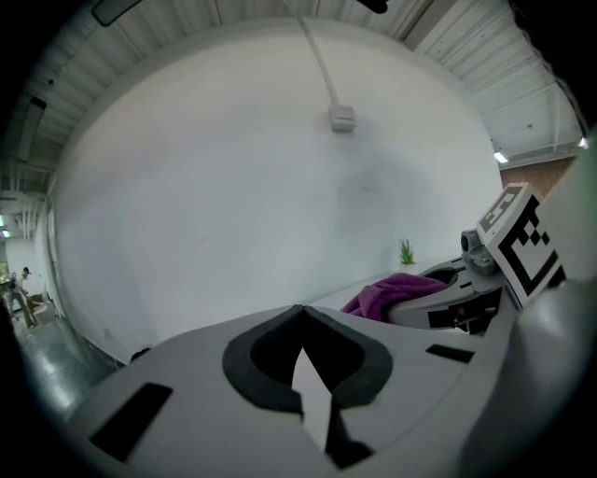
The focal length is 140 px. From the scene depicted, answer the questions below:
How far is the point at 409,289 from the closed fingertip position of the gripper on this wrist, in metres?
0.12

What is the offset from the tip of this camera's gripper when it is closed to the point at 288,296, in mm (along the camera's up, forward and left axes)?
(-141, 337, 47)

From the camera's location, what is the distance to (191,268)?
41.2cm

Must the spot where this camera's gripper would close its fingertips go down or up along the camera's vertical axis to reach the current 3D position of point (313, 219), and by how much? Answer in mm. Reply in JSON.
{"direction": "up", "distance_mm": 110}

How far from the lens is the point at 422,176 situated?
0.47m

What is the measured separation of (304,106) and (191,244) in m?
0.63

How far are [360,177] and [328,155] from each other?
13.3 cm

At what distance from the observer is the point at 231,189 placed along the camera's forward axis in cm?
40.7

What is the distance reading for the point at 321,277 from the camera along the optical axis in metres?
0.45

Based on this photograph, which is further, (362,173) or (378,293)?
(362,173)

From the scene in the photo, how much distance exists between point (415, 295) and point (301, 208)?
365mm

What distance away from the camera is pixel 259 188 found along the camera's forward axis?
41.5 centimetres

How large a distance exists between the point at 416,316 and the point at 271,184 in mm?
446

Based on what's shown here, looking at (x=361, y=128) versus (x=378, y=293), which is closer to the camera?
(x=378, y=293)

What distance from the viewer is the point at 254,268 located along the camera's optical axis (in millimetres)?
431

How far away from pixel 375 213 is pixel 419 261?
0.31 meters

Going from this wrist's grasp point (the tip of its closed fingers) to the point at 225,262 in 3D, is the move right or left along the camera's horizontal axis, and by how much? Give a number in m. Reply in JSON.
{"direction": "left", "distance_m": 0.251}

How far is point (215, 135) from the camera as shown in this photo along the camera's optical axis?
383mm

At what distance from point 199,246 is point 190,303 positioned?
0.23m

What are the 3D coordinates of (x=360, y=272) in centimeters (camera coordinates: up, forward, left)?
(-12.0, 46.4, -21.0)

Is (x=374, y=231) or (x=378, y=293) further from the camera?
(x=374, y=231)

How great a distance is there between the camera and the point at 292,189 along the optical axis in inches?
16.74

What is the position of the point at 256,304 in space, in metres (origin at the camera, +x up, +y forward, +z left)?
(-0.227, 0.439, 0.150)

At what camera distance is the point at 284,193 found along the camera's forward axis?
0.42m

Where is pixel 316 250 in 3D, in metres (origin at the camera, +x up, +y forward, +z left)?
(-0.041, 0.445, -0.052)
